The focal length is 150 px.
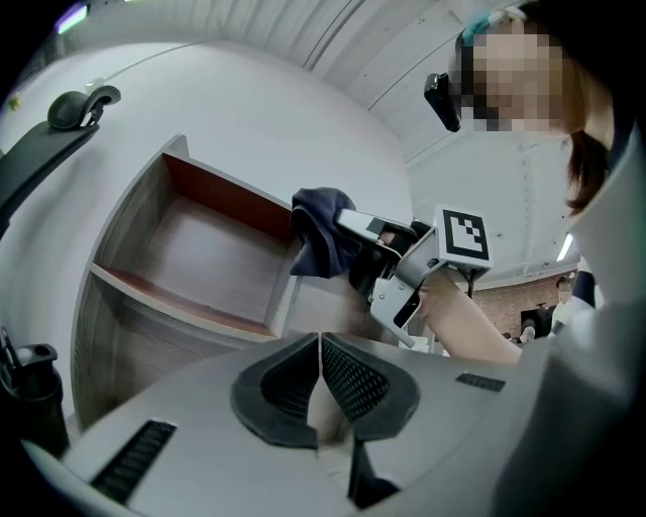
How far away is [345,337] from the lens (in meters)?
0.10

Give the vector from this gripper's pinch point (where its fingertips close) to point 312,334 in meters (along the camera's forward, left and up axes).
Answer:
(-0.009, 0.013, 0.000)

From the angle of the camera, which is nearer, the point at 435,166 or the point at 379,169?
the point at 379,169

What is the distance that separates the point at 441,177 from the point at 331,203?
2.26m

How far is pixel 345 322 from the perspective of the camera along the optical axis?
1.392 ft

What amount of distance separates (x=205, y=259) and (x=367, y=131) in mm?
1176

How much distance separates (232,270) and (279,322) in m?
0.17

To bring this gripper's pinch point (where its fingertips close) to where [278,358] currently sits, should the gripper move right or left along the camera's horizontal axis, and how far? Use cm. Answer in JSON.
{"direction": "left", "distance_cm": 3.0}

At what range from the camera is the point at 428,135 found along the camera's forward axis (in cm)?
118.4

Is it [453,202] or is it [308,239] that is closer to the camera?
[308,239]

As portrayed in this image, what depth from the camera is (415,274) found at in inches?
5.03

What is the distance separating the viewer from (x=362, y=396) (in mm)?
62

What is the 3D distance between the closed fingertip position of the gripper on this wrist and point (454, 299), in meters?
0.14

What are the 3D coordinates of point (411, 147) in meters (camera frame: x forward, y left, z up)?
(1.371, -1.051, 1.274)

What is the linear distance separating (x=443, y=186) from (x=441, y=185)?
0.04 meters

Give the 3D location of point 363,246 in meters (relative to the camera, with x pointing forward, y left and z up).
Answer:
(0.208, -0.061, 0.016)

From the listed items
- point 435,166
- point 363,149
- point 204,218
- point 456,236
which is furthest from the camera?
point 435,166

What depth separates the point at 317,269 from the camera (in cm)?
22.4

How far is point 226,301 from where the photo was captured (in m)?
0.29

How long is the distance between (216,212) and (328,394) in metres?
0.55

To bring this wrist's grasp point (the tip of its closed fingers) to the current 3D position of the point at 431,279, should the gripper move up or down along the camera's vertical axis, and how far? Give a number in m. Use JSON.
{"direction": "up", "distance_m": 0.031}

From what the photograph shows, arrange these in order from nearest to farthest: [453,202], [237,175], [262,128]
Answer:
[237,175]
[262,128]
[453,202]

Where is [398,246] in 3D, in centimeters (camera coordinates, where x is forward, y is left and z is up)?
(15.5, -8.5, 1.2)

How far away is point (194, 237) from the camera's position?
273 millimetres

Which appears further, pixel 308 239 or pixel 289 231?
pixel 289 231

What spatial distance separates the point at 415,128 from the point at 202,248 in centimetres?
206.9

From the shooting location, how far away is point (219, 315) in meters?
0.23
